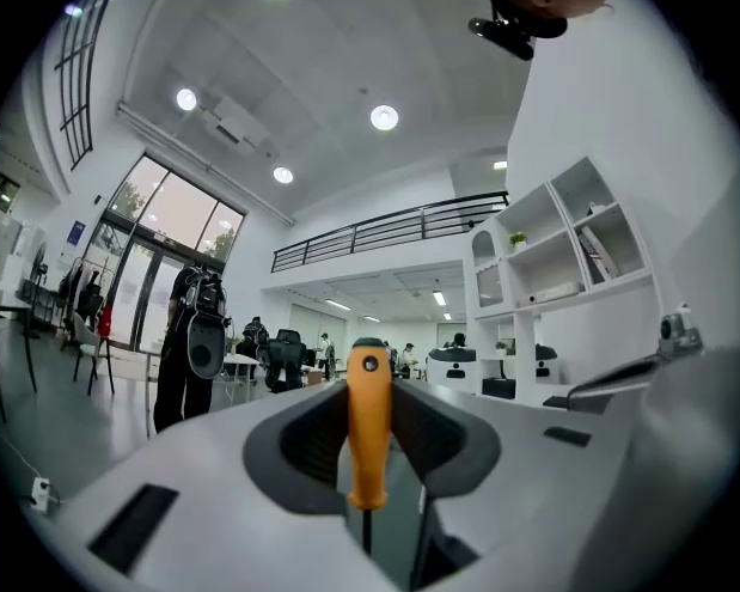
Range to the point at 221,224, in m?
3.815 m.
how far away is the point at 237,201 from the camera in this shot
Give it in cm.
393.6 cm.
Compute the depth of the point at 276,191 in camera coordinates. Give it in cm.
469.6 cm.
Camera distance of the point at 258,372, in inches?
135.6 in.
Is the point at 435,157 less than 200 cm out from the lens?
No.
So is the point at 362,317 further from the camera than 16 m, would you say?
No.
